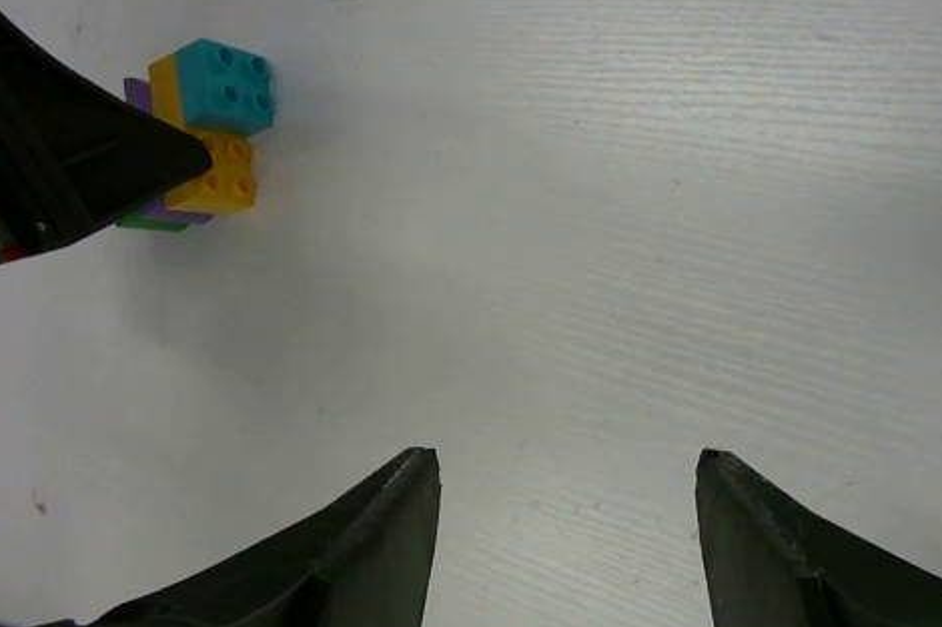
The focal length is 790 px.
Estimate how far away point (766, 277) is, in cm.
24.0
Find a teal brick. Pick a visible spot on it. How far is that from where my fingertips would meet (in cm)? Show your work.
Where the fingertips would meet: at (564, 466), depth ≈ 14.9 cm
Teal brick: at (225, 83), depth ≈ 32.7 cm
Forward = object depth − fingertip depth = 32.7 − 14.9 = 17.8 cm
Right of the fingertips ≈ -14.1 cm
Down from the fingertips ≈ -13.4 cm
Straight-line distance = √(forward² + right² + down²) = √(17.8² + (-14.1)² + (-13.4)²) = 26.4 cm
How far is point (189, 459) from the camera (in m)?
0.388
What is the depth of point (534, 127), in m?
0.279
